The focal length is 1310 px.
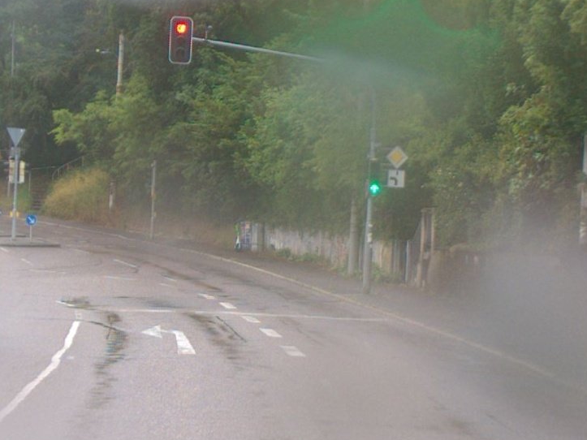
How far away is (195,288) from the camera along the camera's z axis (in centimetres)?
3599

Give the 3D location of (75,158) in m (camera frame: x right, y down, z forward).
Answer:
(-13.02, -3.46, 77.79)

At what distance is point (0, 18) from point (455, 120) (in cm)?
4643

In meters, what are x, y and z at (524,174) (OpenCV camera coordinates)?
(4.63, -0.86, 26.52)

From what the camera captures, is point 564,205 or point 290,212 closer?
point 564,205

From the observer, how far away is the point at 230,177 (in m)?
50.4

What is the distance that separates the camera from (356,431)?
38.9 feet

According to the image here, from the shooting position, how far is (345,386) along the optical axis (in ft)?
50.7

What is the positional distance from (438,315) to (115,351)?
11186 mm

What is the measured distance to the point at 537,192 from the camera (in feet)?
84.6

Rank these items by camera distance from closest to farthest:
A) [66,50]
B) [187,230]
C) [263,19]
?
[263,19] → [187,230] → [66,50]

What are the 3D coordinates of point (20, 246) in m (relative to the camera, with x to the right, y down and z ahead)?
(-11.24, 1.05, 53.70)

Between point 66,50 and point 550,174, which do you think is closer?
point 550,174

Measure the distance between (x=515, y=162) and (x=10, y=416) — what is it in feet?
59.6

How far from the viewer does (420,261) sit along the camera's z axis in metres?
34.9

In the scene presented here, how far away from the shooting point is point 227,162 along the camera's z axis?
1955 inches

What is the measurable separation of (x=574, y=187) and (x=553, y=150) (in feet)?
4.39

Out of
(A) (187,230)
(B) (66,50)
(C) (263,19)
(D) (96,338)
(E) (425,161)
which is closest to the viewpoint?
(D) (96,338)

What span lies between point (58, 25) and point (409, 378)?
65.7 metres

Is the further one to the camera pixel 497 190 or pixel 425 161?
pixel 425 161

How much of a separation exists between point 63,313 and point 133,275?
13.9 metres

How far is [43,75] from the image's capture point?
7422 centimetres

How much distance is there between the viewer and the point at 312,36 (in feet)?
175
